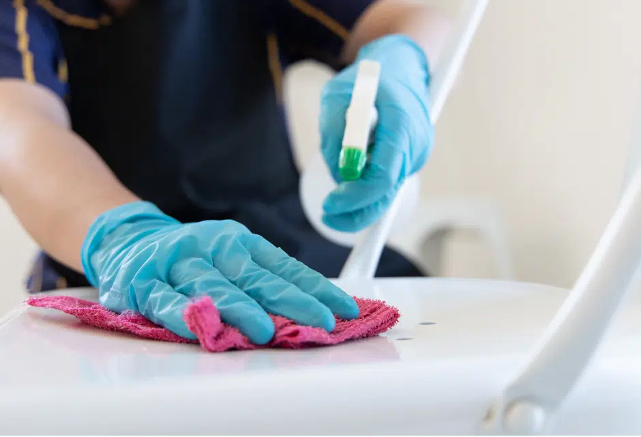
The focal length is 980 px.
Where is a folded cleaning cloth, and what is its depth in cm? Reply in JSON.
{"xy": [220, 331], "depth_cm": 61.3}
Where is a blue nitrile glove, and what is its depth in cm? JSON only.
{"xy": [204, 267], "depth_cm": 67.7}
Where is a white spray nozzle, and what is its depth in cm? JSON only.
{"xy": [360, 120], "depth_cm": 78.1}
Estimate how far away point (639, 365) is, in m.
0.574
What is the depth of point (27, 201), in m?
0.927
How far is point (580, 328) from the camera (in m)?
0.539
